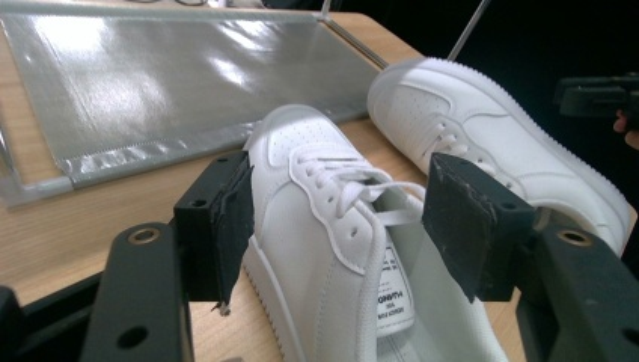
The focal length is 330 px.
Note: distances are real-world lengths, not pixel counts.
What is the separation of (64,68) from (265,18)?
0.305m

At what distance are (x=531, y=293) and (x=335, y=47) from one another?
0.511 m

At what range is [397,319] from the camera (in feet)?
0.580

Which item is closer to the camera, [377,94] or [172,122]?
[172,122]

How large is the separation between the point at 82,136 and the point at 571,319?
308mm

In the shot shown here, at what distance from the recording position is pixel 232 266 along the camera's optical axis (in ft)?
0.285

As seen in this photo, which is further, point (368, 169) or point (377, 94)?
point (377, 94)

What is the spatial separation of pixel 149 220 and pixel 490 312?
10.65 inches

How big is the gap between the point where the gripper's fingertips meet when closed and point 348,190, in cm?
5.5

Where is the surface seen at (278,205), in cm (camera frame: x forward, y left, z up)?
(20.0, 2.5, -1.5)

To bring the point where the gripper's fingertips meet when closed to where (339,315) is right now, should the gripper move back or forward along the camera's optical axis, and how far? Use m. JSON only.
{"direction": "forward", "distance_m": 0.029}

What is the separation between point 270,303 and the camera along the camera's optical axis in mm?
201

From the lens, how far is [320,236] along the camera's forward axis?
0.162m

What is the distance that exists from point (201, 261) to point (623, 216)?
370 millimetres

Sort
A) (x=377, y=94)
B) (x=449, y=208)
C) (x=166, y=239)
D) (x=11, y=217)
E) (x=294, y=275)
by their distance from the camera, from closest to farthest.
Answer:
(x=166, y=239), (x=449, y=208), (x=294, y=275), (x=11, y=217), (x=377, y=94)

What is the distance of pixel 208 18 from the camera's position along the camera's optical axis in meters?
0.454

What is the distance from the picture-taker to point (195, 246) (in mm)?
77

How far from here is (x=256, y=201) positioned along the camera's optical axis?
21.3 cm

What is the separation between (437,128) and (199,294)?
0.281 m

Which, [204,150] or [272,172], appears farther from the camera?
[204,150]

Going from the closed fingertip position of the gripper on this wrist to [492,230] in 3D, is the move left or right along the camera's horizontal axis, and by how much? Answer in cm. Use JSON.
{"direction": "right", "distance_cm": 3.6}

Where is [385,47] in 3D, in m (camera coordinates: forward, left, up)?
(0.600, -0.120, 0.246)

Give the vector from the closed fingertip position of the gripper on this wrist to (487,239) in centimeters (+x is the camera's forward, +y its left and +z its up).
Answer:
(-3.0, -3.5, -1.8)

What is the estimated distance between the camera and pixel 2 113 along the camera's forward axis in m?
0.245

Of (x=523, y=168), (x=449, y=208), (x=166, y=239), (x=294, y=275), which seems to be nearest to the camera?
(x=166, y=239)

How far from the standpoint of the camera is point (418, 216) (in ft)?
0.571

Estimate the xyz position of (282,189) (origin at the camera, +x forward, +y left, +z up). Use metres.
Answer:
(0.204, 0.023, -0.005)
